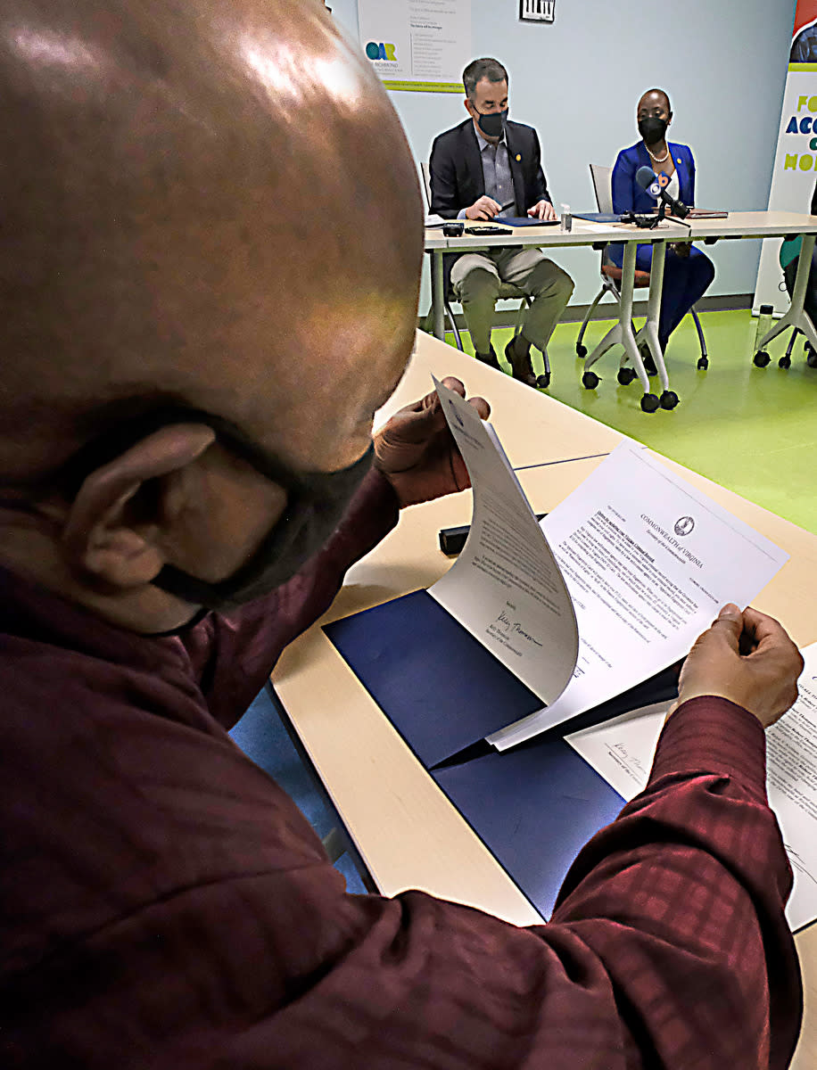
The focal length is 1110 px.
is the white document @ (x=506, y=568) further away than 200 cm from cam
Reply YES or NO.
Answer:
NO
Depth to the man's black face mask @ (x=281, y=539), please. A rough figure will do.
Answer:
57 cm
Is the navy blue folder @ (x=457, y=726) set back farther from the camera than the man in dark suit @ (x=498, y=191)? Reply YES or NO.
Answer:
NO
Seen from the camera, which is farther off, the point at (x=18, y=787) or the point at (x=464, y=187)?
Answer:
The point at (x=464, y=187)
